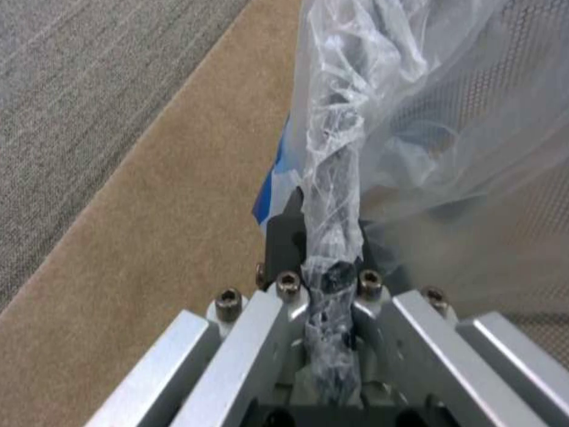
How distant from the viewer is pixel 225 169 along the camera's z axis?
0.48 metres

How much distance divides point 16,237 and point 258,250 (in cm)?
32.8

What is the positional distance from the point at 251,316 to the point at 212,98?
48.6cm

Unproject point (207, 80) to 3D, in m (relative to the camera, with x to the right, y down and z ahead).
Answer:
(-0.139, -0.181, 0.535)

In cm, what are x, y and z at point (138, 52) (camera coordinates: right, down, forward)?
(-26.7, -22.1, 53.6)

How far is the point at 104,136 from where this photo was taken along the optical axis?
46.6 cm

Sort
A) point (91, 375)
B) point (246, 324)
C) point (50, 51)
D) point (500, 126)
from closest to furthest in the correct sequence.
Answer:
point (246, 324) → point (500, 126) → point (91, 375) → point (50, 51)

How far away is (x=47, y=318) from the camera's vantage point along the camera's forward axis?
36.1cm

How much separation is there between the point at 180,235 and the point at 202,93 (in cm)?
20.8

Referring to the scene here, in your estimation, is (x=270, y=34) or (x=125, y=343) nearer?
(x=125, y=343)

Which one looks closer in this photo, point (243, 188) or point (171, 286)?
point (171, 286)

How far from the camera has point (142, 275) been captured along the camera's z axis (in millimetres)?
399

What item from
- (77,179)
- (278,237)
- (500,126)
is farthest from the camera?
(77,179)

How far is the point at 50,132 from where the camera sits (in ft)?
1.49

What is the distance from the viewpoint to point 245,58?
0.57 meters

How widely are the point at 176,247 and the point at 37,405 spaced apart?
20.1cm

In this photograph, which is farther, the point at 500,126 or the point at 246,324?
the point at 500,126

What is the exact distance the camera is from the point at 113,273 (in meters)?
0.39

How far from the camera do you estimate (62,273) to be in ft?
1.25

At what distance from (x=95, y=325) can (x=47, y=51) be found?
386mm

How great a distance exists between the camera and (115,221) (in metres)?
0.42

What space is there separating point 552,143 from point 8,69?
0.70 m

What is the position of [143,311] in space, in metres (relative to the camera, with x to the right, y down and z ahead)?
(-0.184, 0.097, 0.384)
